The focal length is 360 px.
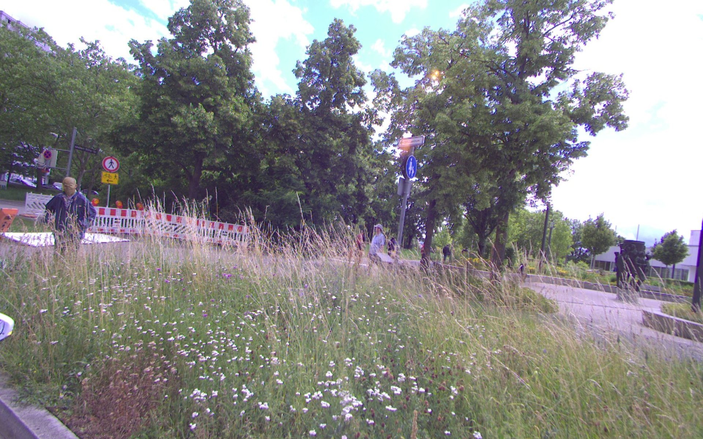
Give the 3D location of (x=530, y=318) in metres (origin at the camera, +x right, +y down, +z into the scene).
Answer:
(2.34, 1.13, 4.77)

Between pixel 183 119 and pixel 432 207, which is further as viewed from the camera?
pixel 432 207

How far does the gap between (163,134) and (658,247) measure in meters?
38.9

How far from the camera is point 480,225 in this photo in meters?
28.3

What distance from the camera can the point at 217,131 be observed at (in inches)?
609

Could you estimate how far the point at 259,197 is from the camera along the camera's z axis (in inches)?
708

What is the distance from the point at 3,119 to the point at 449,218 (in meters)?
35.1

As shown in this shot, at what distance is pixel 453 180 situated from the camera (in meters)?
10.3

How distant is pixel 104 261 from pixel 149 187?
16.9 m

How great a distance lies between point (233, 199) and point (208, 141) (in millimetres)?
4154

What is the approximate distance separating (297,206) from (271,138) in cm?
326

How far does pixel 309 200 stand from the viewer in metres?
17.5

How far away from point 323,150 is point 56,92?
80.2ft

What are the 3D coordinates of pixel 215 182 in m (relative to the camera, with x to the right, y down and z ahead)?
(-7.42, -2.45, 19.47)

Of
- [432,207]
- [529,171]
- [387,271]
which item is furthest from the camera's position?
[432,207]

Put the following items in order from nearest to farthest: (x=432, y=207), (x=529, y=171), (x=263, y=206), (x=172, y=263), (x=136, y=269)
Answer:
(x=172, y=263) < (x=136, y=269) < (x=529, y=171) < (x=432, y=207) < (x=263, y=206)

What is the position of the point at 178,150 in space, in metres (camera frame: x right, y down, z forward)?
(-7.66, -3.32, 15.82)

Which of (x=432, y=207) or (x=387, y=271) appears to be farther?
(x=432, y=207)

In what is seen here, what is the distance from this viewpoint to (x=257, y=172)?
17.5 meters

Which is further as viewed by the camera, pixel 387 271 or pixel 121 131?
pixel 121 131

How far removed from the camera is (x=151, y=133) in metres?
15.9

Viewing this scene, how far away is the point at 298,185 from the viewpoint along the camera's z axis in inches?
803

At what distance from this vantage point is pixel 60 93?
27988mm
